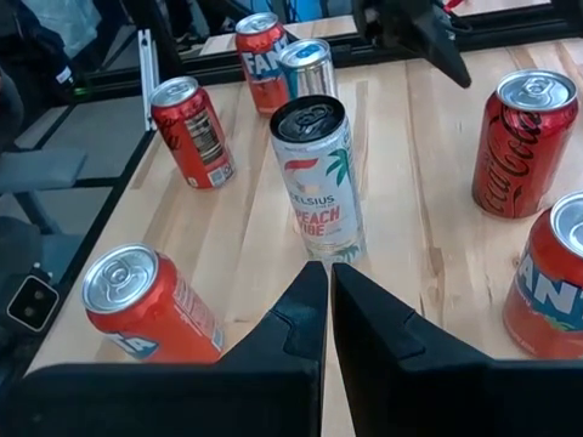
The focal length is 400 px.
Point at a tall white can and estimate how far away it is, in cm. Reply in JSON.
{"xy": [318, 176], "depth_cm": 28.3}
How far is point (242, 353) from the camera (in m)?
0.060
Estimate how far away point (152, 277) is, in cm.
25.8
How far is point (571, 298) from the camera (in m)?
0.218
